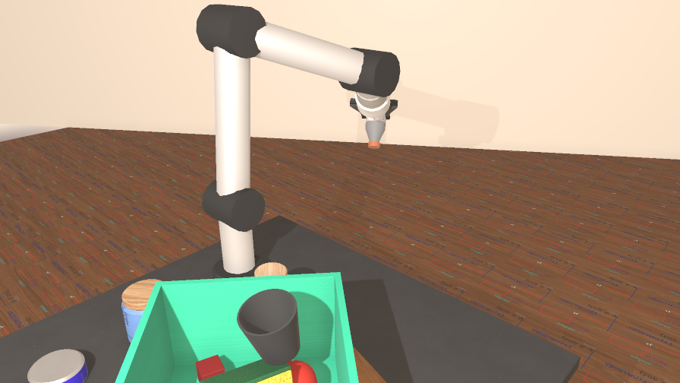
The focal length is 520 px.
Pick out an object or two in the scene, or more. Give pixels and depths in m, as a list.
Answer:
- block (209, 368): 0.838 m
- cup (269, 319): 0.790 m

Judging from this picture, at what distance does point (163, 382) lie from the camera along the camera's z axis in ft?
2.681

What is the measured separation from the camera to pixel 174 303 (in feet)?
2.766

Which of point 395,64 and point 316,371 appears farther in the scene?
point 395,64

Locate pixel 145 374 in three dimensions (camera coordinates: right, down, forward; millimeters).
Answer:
(-274, 257, 725)

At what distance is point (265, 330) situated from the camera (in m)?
0.791

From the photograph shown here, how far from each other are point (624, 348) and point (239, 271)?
1741 millimetres

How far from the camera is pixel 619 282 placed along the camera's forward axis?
2.503 m

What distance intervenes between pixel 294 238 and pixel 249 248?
0.227 meters

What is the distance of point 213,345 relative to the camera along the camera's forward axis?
885 mm

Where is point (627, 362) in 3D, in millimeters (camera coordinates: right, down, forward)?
(1120, 664, 2010)

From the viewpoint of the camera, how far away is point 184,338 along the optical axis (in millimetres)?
874

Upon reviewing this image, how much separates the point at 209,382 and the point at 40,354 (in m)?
0.414

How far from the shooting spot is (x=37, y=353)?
3.047 feet

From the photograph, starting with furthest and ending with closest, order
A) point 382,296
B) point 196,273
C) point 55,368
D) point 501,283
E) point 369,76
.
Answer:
point 501,283 > point 196,273 > point 382,296 > point 369,76 > point 55,368

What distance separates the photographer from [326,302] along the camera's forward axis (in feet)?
2.855

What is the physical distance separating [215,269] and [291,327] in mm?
444

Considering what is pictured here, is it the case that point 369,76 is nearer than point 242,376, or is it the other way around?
point 242,376
